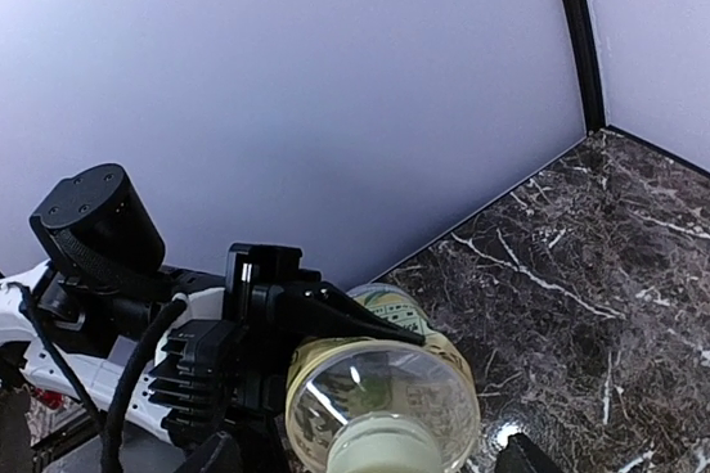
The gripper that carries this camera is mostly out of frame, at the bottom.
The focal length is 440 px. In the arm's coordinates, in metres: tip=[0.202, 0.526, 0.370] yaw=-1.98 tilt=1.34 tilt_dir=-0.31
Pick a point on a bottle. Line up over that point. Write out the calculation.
Bottle: at (396, 446)
Going straight down, the gripper lands at: (370, 458)
Offset right in the picture ≈ 0.006 m
Offset up in the picture ≈ 0.003 m
Picture right, in the arm's axes = (cos(yaw), sin(yaw)) = (cos(-1.98), sin(-1.98)) = (-0.398, -0.917)
Picture up, in the arm's axes = (-sin(yaw), cos(yaw)) = (0.917, -0.398)
Move = offset right × picture right + offset up × picture up = 0.006 × (-0.398, -0.917) + 0.003 × (0.917, -0.398) = (0.000, -0.007) m
Goal = tip + move = (0.202, 0.526) + (0.000, -0.007) = (0.202, 0.519) m
Distance to move = √(0.000² + (-0.007)²) = 0.007 m
Lined up before the move (within 0.02 m)? 0.007 < 0.02, so yes
